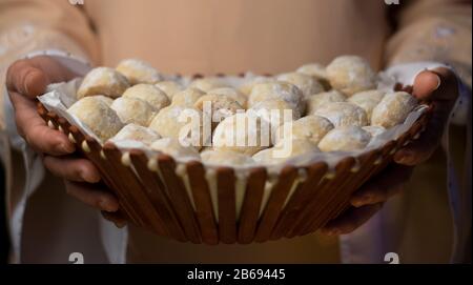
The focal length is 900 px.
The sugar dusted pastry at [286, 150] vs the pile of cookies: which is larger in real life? The pile of cookies.
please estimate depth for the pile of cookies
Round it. 0.79 m.
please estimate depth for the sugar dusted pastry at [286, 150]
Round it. 0.69 m.
